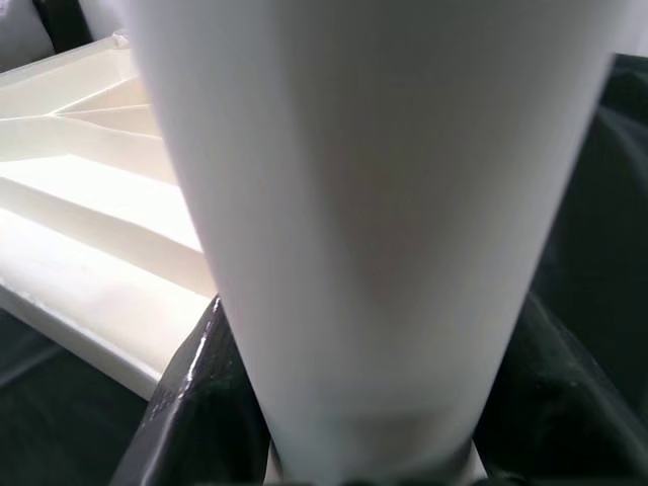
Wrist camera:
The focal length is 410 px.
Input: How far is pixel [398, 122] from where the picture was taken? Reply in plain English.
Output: Pixel [398, 122] is at a depth of 1.8 inches.
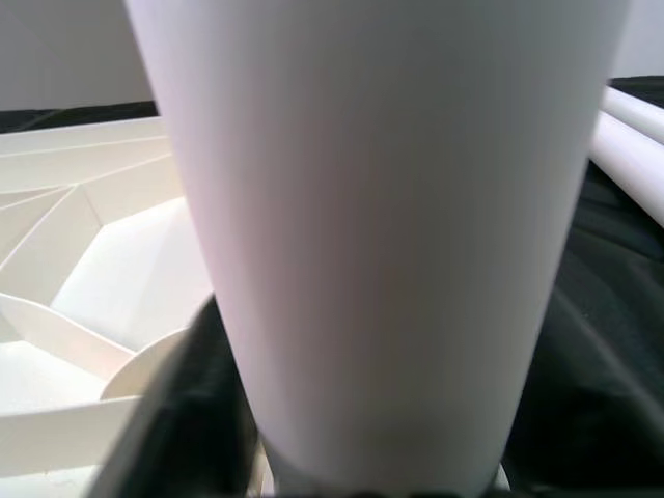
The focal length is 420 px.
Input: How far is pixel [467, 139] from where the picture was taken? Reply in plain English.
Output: Pixel [467, 139] is at a depth of 1.7 inches.
